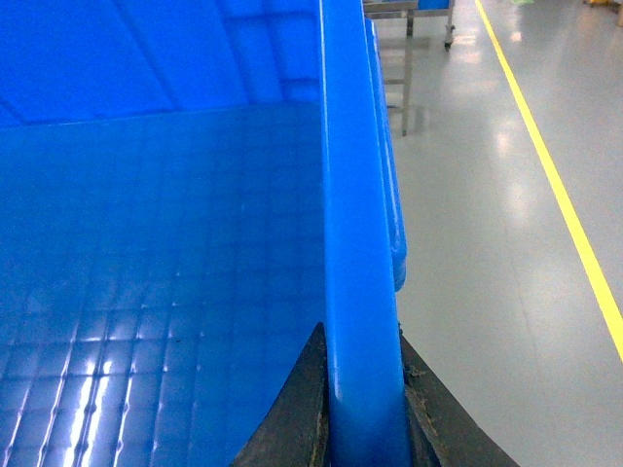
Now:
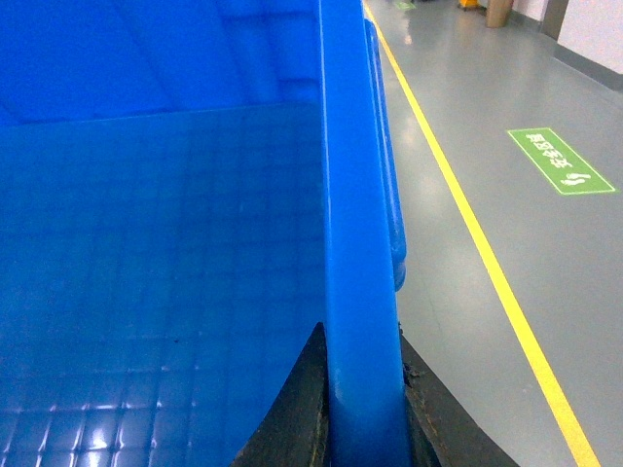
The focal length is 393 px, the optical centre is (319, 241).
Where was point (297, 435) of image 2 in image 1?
on the gripper
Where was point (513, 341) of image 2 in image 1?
[618, 370]
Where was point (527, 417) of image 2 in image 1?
out of view
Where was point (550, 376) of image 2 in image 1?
out of view
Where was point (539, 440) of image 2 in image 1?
out of view
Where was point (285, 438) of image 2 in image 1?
on the gripper
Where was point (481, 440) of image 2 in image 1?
on the gripper
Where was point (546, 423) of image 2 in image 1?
out of view
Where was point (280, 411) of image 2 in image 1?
on the gripper
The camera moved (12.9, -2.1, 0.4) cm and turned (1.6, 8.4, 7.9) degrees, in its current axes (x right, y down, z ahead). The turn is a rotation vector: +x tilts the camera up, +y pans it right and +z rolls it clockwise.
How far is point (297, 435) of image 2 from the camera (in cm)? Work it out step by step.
Same point in image 1: it moves with the camera, so can't triangulate
Depth by eye ~ 6.7 cm
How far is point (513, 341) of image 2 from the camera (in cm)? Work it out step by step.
Same point in image 1: (618, 370)
Lens distortion: small
Without the rotation = (618, 370) rotated by (-1.6, -8.4, -7.9) degrees = (551, 334)
Shift in x = 551 - 513 = 38 px
Pixels from centre = 551 - 319 = 232 px
Depth = (focal length * move right - pixels from centre * move ahead) / shift = (393 * 12.9 - 232 * 0.4) / 38 = (5069.7 - 92.8) / 38 = 4976.9 / 38 = 131.0 cm
